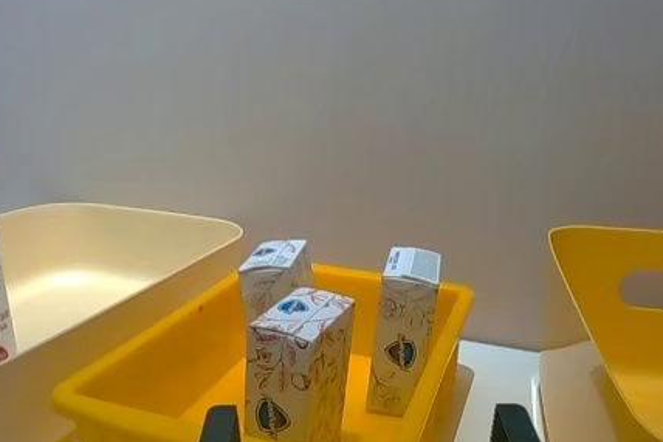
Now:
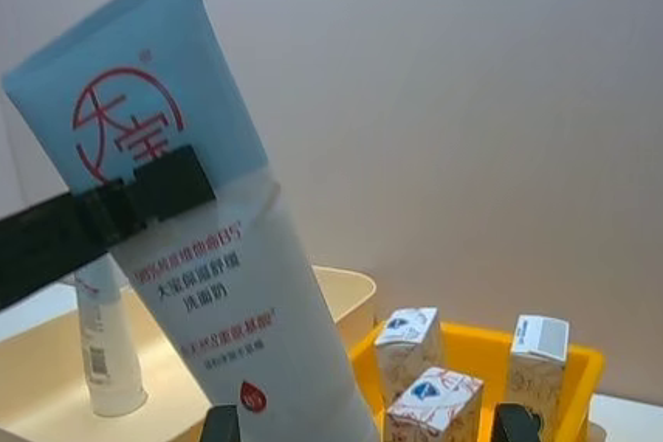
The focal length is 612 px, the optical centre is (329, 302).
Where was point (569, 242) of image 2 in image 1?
[439, 183]
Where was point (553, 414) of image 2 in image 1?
[425, 342]
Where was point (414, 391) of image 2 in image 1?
[281, 307]
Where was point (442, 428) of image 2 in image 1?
[311, 340]
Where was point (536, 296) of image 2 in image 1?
[406, 241]
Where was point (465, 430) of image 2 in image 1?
[336, 349]
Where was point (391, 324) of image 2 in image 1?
[257, 253]
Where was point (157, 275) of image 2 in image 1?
moved
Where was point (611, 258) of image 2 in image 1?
[478, 199]
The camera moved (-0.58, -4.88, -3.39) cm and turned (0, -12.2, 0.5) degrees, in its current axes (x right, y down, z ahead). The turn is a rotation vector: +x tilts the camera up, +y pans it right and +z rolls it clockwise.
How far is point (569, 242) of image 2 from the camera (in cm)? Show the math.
Same point in image 1: (439, 183)
Lens distortion: small
With the camera's turn undone = (439, 183) rotated by (0, 12.2, -0.5) degrees = (580, 174)
Parallax in y = 174 - 242 = -68 px
Pixels from centre = 174 - 302 = -128 px
Depth = (focal length × move down - pixels from centre × move ahead) / parallax = (612 × (-4.88) - (-128) × (-3.39)) / (-68) = (-2986.56 - 433.92) / (-68) = -3420.48 / (-68) = 50.3 cm
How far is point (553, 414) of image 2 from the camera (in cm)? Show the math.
Same point in image 1: (425, 342)
Lens distortion: small
With the camera's turn undone = (425, 342) rotated by (0, 12.2, -0.5) degrees = (566, 343)
Parallax in y = 343 - 414 = -71 px
Pixels from centre = 343 - 302 = 41 px
Depth = (focal length × move down - pixels from centre × move ahead) / parallax = (612 × (-4.88) - 41 × (-3.39)) / (-71) = (-2986.56 - (-138.99)) / (-71) = -2847.57 / (-71) = 40.1 cm
